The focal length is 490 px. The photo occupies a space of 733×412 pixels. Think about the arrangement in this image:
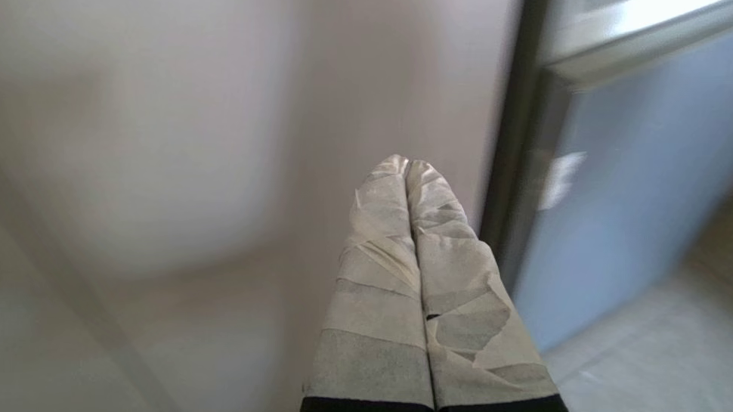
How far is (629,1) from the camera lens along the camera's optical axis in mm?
615

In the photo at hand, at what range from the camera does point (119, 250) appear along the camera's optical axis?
46.8 centimetres

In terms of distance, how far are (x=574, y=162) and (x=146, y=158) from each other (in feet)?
1.692

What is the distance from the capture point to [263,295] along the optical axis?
623 millimetres

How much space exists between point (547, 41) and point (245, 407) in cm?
68.3

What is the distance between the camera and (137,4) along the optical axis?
34.5 cm

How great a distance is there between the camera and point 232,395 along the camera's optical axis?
73.5cm

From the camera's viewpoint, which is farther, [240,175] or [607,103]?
[607,103]

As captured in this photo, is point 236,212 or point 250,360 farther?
point 250,360

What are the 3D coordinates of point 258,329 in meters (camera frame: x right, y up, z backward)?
(-0.145, -0.166, -0.664)

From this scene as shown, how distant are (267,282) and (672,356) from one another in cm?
105.4

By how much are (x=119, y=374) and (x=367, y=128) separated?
40.8cm

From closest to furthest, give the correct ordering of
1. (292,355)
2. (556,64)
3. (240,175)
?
(240,175) < (556,64) < (292,355)

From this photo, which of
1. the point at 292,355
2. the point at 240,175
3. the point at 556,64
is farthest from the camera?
the point at 292,355

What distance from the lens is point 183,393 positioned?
2.188 ft

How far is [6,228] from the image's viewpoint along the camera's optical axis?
39.5cm

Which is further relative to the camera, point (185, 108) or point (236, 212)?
point (236, 212)

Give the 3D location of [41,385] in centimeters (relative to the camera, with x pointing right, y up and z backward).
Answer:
(-34.7, -19.1, -51.9)

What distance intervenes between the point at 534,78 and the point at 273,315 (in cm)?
45.0

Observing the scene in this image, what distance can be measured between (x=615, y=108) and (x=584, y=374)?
0.760 meters

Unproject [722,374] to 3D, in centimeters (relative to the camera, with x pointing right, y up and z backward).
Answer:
(82.5, -39.2, -114.2)

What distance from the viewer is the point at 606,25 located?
61.5 cm

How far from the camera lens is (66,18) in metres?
0.328
